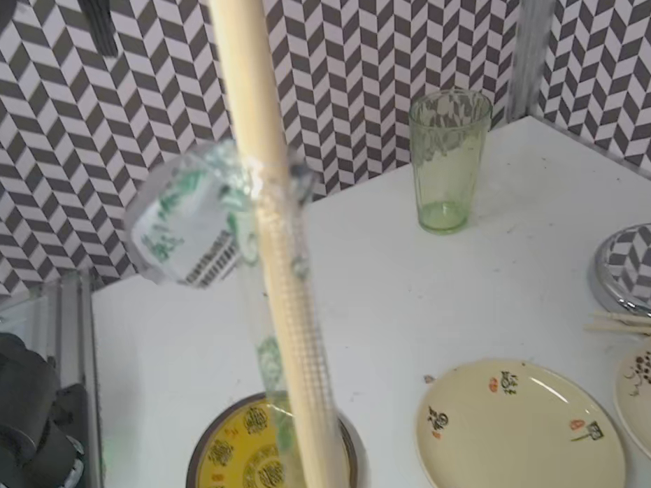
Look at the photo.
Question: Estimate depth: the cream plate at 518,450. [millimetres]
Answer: ~414 mm.

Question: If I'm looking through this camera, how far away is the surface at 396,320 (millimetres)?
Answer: ~532 mm.

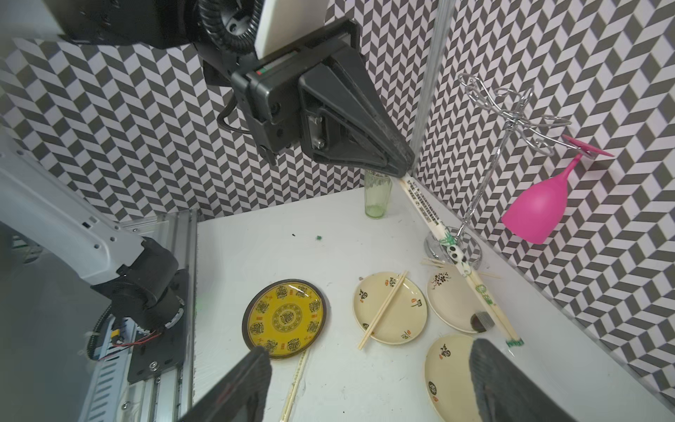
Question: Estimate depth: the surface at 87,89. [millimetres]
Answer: ~441 mm.

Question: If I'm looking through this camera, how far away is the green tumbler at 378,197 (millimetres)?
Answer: ~650 mm.

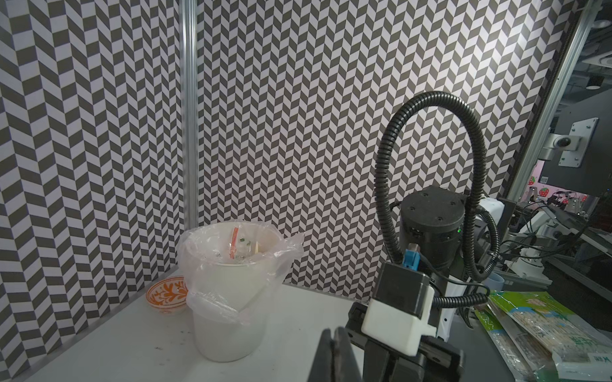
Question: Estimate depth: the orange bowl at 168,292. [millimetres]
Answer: ~586 mm.

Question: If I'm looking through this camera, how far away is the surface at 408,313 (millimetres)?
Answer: ~125 mm.

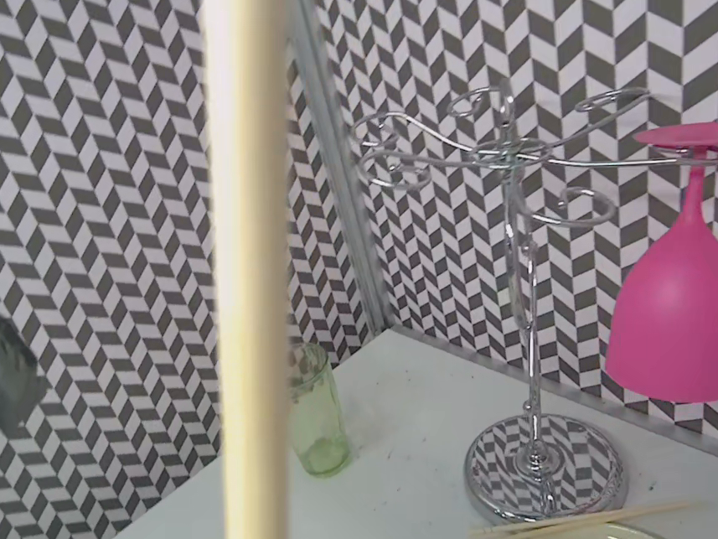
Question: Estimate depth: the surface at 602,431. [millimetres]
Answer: ~648 mm.

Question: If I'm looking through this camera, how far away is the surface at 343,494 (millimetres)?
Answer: ~642 mm.

